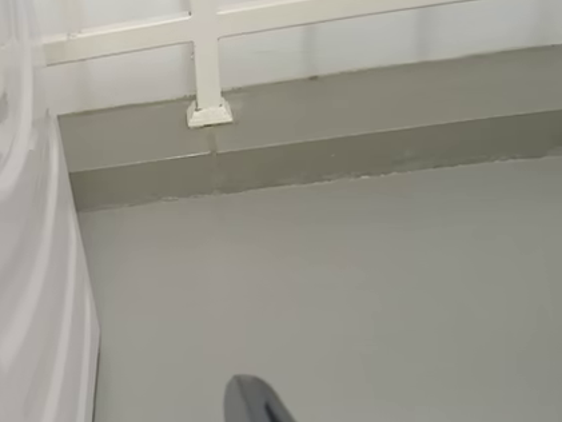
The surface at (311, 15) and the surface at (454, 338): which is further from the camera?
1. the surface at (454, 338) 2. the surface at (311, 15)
2. the surface at (311, 15)
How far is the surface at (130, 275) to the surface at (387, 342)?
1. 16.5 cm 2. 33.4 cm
2. 33.4 cm
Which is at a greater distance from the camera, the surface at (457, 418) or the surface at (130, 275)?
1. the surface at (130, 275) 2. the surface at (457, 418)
1. the surface at (130, 275)
